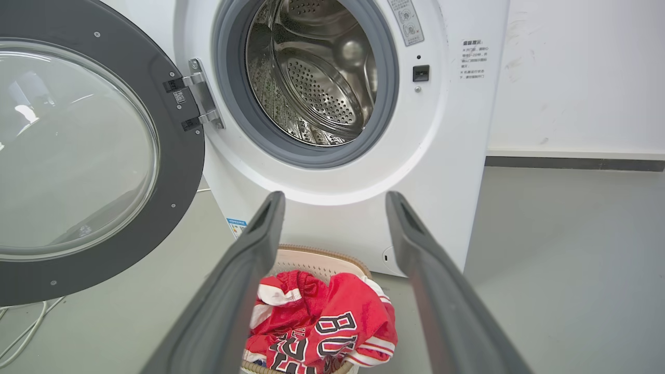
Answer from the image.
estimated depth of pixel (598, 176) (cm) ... 82.0
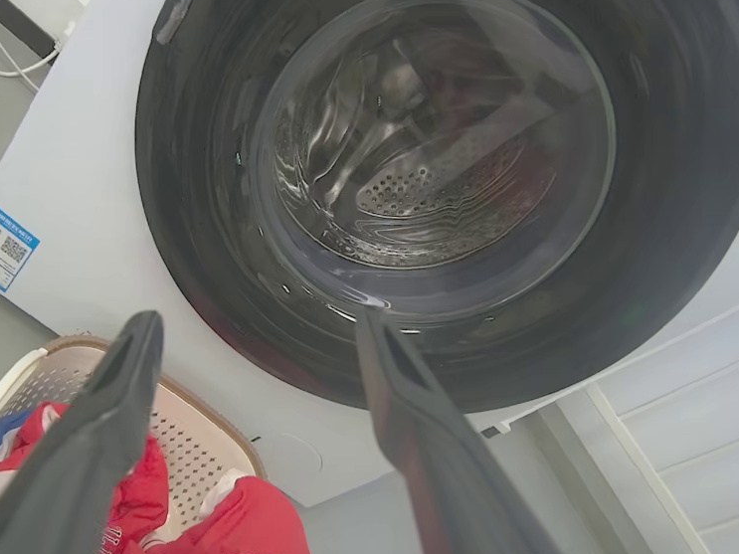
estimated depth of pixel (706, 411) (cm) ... 183.4
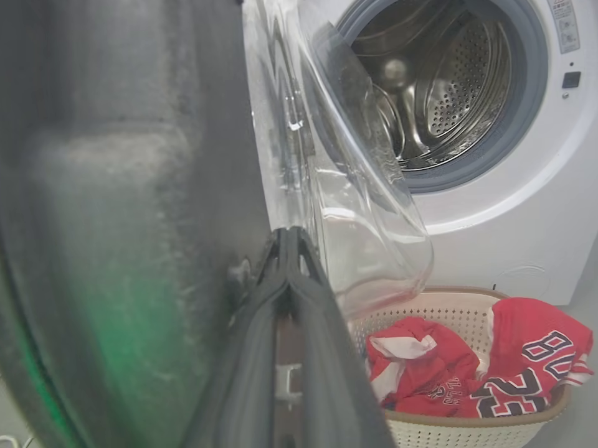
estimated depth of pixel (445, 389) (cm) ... 47.9
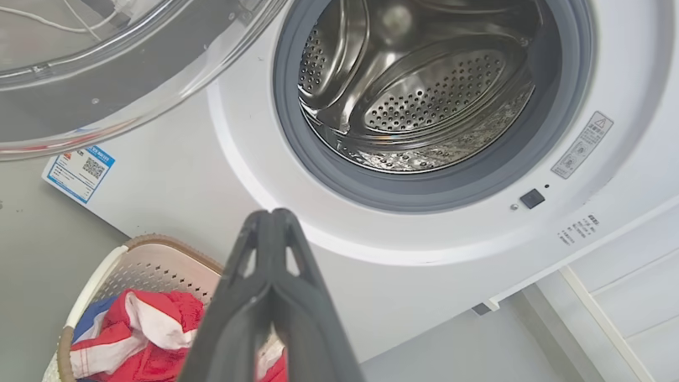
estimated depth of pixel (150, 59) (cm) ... 28.4
